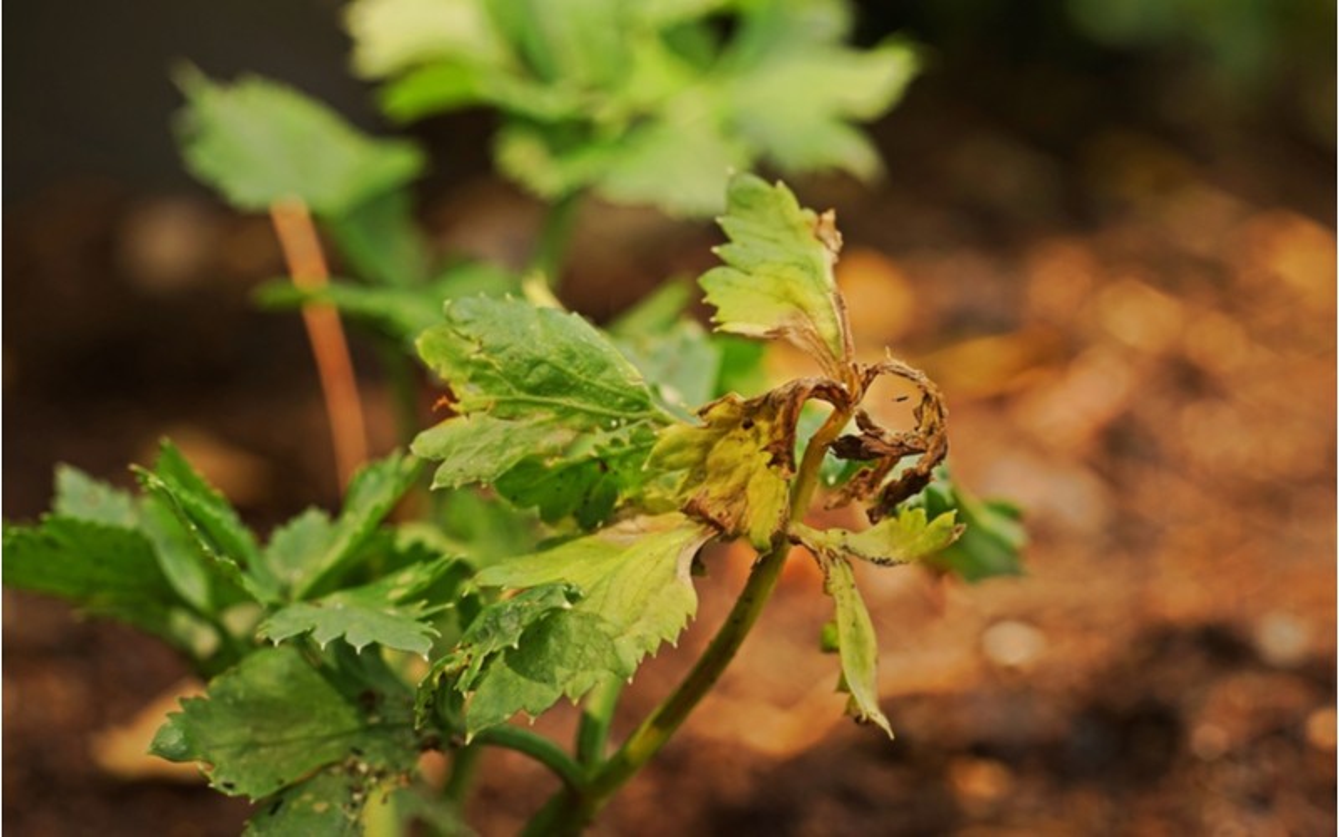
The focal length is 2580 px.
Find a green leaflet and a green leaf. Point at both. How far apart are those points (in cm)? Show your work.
Green leaflet: pixel (583, 628), depth ≈ 32.0 cm
Green leaf: pixel (290, 724), depth ≈ 34.4 cm
Offset across the image ≈ 4.3 cm
Depth offset = 34.4 - 32.0 = 2.4 cm
Total distance = sqrt(offset across the image^2 + depth offset^2) = sqrt(4.3^2 + 2.4^2) = 4.9 cm
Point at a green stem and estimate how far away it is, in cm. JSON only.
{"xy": [687, 688], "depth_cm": 34.0}
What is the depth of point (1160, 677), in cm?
49.5
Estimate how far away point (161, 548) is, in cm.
38.2
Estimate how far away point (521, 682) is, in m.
0.317
